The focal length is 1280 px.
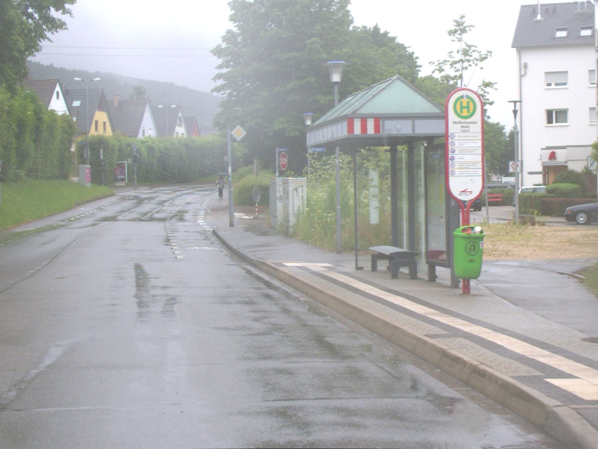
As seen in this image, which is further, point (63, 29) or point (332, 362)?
point (63, 29)

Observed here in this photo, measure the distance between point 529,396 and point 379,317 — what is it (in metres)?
5.76

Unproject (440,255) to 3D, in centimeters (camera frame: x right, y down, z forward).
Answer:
(225, 49, 2035)

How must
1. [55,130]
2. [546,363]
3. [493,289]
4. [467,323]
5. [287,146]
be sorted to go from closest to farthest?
[546,363], [467,323], [493,289], [287,146], [55,130]

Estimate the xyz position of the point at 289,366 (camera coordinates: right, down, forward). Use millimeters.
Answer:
(-88, 1249, 11356)

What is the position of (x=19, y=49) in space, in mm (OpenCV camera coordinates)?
(-7688, -4792, 35228)

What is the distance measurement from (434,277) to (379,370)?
427 inches

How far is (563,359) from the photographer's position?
425 inches

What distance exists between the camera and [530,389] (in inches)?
364

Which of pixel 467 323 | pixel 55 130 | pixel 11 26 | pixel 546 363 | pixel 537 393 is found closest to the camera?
pixel 537 393

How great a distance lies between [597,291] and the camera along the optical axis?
19.7m

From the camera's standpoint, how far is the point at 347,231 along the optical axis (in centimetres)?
2794

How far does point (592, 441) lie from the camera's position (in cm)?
777

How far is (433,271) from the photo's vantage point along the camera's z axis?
21.0 m

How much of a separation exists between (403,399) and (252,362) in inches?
87.5

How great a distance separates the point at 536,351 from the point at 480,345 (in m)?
0.58

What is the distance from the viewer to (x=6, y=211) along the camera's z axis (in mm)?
51598

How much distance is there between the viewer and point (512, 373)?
393 inches

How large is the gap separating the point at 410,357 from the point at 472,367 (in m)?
2.09

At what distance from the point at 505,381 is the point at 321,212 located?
24585 mm

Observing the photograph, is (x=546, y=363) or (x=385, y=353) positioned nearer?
(x=546, y=363)

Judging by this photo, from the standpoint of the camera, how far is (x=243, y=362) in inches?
451

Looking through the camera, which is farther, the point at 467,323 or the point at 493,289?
the point at 493,289
